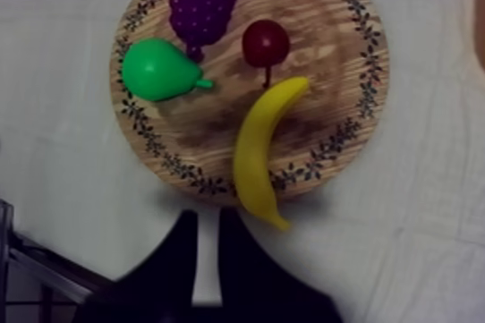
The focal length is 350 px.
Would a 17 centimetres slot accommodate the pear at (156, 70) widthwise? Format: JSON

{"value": true}

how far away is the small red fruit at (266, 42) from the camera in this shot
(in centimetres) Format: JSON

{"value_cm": 31.2}

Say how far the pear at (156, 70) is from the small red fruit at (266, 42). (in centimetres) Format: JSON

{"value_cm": 10.7}

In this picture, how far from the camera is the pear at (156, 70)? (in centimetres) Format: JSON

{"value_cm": 32.2}

